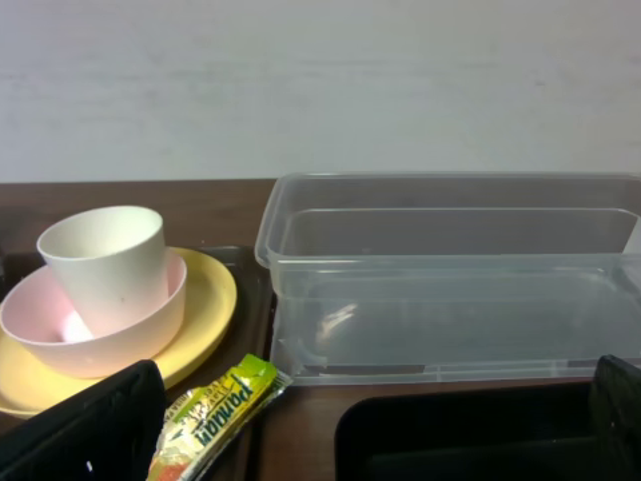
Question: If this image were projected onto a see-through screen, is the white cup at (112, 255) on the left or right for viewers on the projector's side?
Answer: left

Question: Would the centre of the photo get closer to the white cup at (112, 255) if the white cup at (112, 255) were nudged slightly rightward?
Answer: yes

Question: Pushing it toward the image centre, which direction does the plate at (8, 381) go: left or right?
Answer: right

